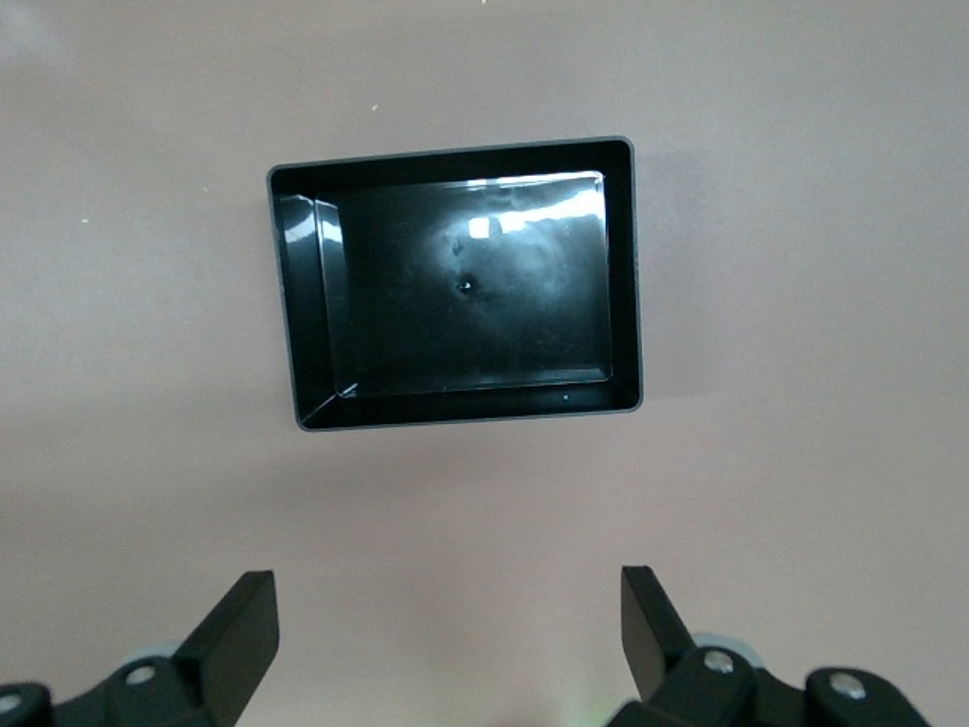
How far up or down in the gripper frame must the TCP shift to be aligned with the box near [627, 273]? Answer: Up: 4.0 inches
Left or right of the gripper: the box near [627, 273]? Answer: Right
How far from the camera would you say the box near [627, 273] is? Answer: 21.6 inches
